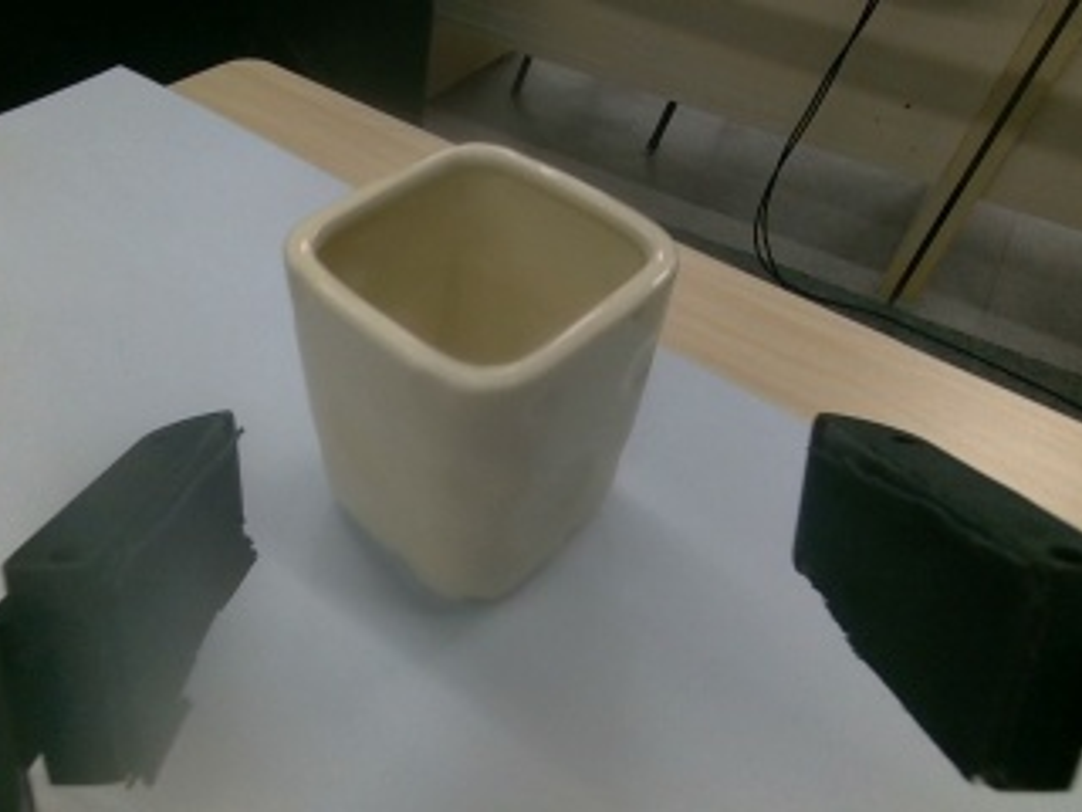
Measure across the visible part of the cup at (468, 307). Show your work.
True size ≈ 12.4 cm
Opposite edges: (384, 544), (523, 155)
Size in pixels = sqrt((523 - 384)^2 + (544 - 155)^2) = 413 px
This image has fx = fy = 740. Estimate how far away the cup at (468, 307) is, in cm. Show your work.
Distance = focal length * true size / size in pixels = 740 * 12.4 / 413 = 22.2 cm
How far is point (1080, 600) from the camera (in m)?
0.063
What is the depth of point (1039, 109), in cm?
107.4
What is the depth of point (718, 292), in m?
0.377
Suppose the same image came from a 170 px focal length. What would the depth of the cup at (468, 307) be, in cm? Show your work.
Distance = focal length * true size / size in pixels = 170 * 12.4 / 413 = 5.1 cm
